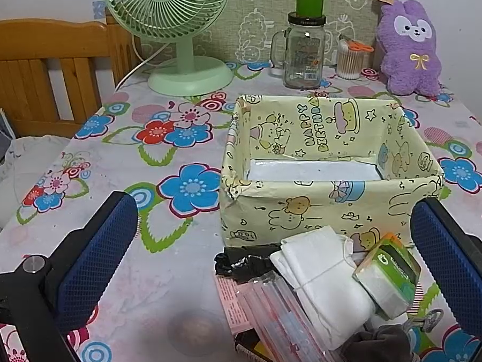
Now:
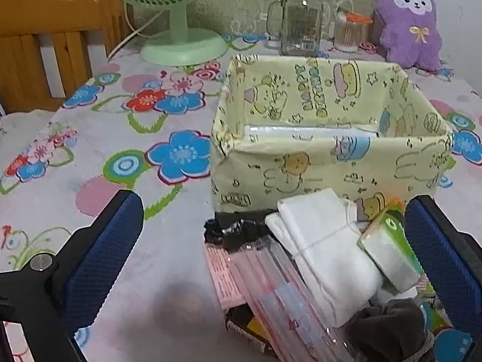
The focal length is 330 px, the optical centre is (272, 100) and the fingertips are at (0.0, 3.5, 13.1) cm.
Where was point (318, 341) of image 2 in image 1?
out of view
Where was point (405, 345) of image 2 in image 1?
out of view
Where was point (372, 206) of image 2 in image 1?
[368, 239]
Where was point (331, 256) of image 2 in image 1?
[328, 289]
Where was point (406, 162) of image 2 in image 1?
[399, 202]
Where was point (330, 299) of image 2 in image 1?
[327, 326]
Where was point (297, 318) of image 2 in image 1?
[298, 343]
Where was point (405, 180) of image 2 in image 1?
[398, 216]
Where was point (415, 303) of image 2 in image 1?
[403, 329]
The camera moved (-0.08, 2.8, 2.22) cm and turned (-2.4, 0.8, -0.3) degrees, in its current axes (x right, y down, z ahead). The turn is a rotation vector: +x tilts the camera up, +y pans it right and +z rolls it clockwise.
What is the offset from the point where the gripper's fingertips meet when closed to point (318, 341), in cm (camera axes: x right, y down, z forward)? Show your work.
Match in image 1: out of view, so can't triangulate
Estimated depth ≈ 14.6 cm
Right of the camera ≈ 2.5 cm
Down from the camera ≈ 13.3 cm
Offset = (right, down, depth) - fingertips = (2.5, 13.3, 14.6) - (0.0, 3.5, 13.1) = (2.5, 9.8, 1.5) cm
If I closed now, would that point be between the fingertips? no
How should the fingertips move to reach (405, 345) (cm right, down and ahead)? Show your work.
Match in image 1: out of view, so can't triangulate
Estimated depth ≈ 14.4 cm
Right of the camera ≈ 7.9 cm
Down from the camera ≈ 14.5 cm
Offset = (right, down, depth) - fingertips = (7.9, 14.5, 14.4) - (0.0, 3.5, 13.1) = (7.9, 11.0, 1.3) cm
If I closed now, would that point be between the fingertips? no
